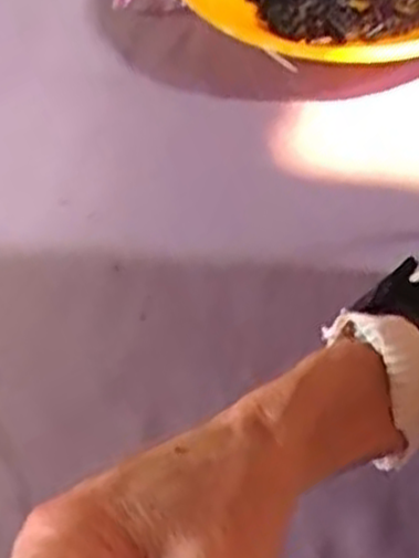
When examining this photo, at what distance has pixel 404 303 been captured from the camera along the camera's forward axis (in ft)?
1.047

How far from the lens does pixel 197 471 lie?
0.779 feet

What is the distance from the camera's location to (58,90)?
2.004ft

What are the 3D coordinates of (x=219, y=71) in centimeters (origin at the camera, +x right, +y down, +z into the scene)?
(0.8, -14.1, 61.7)

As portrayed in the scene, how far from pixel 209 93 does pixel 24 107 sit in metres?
0.121

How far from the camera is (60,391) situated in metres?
0.451

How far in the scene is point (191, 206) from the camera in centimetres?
53.2

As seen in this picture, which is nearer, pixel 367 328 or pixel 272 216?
pixel 367 328

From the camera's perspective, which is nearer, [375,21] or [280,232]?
[280,232]

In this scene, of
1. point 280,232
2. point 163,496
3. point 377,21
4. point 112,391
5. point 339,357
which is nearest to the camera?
point 163,496

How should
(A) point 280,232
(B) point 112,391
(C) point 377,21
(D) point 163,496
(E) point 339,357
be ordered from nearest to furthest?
(D) point 163,496 → (E) point 339,357 → (B) point 112,391 → (A) point 280,232 → (C) point 377,21

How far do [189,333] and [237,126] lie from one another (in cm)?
16.8

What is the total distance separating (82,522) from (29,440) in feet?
0.747

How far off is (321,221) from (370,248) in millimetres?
34

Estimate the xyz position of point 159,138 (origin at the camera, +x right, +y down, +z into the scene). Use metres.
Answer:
(-0.031, -0.089, 0.576)

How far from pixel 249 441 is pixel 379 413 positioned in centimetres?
6.5

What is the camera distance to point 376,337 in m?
0.294

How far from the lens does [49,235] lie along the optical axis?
1.708ft

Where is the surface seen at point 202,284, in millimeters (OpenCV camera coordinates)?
(-3, 4, 485)

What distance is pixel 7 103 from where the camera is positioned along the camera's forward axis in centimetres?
60.4

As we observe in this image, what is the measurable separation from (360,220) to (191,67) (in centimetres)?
19.1

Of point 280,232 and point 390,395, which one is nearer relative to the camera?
point 390,395

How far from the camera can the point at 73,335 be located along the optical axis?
47.1cm
